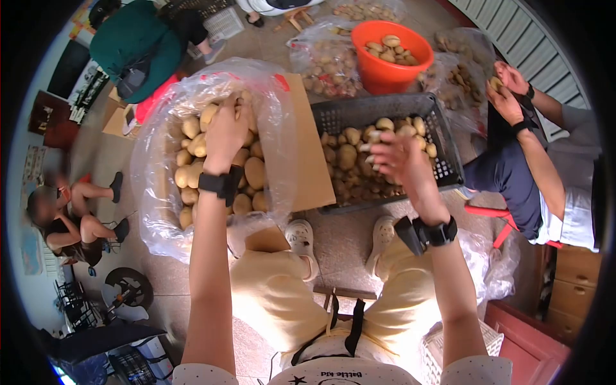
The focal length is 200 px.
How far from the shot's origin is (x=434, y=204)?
0.231 meters

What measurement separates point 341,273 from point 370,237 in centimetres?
19.1

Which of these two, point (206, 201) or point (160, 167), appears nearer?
point (206, 201)

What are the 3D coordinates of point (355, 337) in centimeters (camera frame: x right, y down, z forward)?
(11.4, 31.6, 37.6)

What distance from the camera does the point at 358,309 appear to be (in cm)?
48.9

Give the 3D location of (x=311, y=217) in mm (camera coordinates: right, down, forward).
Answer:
(19, 59, 820)

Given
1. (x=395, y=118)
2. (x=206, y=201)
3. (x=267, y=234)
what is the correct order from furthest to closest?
(x=395, y=118)
(x=267, y=234)
(x=206, y=201)

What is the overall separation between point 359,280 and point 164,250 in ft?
2.363

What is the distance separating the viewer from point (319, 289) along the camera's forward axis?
780 millimetres

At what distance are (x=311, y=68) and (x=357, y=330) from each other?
3.461ft

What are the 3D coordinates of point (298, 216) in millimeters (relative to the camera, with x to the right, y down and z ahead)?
(-35, 55, 825)

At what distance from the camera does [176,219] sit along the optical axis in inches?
16.88

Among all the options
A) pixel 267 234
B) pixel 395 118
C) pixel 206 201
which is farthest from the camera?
pixel 395 118

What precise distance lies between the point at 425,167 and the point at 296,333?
427mm

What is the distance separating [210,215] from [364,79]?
0.882m

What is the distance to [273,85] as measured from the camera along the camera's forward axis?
380 millimetres

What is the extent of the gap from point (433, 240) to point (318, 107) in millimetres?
504

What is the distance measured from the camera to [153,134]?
448 mm

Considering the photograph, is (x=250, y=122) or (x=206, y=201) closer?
(x=206, y=201)

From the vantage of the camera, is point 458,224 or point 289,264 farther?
point 458,224

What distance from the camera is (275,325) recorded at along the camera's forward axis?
346mm

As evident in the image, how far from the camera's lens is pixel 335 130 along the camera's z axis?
28.44 inches

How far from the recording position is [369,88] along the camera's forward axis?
811mm
